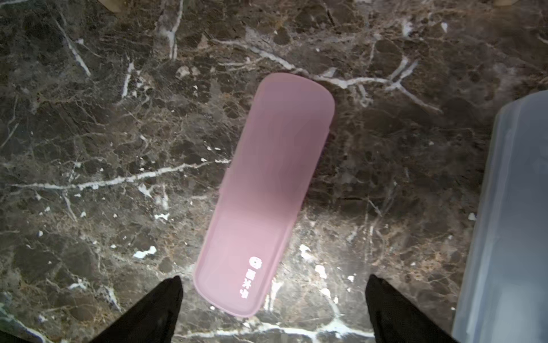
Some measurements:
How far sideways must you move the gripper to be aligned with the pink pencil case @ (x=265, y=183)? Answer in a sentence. Taken left-right from the claw, the pink pencil case is located 7 mm to the left.
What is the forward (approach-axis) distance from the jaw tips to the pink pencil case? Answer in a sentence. Along the gripper's pointing direction, the pink pencil case lies ahead of the fingertips by 110 mm.
